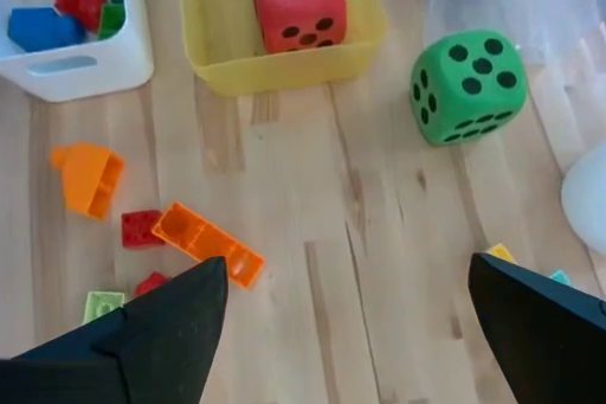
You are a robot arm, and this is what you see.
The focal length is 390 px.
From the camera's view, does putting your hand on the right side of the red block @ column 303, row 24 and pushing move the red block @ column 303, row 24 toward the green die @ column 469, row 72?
no
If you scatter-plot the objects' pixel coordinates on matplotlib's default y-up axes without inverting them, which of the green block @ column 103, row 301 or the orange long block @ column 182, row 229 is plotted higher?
the green block
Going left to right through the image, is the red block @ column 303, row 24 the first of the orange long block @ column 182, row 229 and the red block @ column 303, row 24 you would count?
no
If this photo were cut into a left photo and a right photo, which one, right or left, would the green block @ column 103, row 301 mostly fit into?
left
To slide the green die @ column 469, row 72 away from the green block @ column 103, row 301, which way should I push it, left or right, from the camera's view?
right
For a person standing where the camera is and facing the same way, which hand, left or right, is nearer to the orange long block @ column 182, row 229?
left
